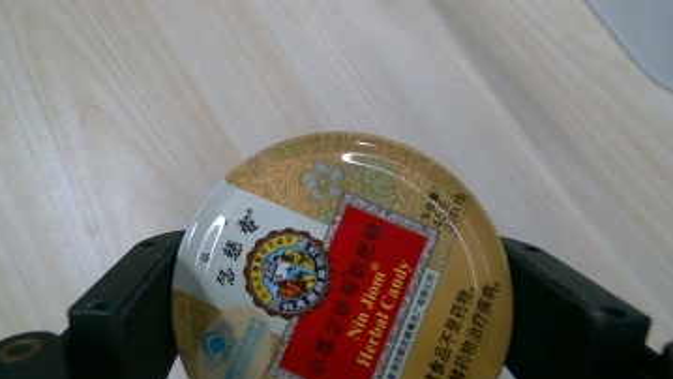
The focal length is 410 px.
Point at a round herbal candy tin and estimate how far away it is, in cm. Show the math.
Position in the image: (343, 299)
Edges: (175, 290), (510, 290)
Size in pixels = 510 - 175 = 335 px
Real size ~ 5.9 cm
Depth = focal length * real size / size in pixels = 410 * 5.9 / 335 = 7.2 cm
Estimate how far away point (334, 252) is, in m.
0.071
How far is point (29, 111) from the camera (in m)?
0.140
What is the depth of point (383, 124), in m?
0.137
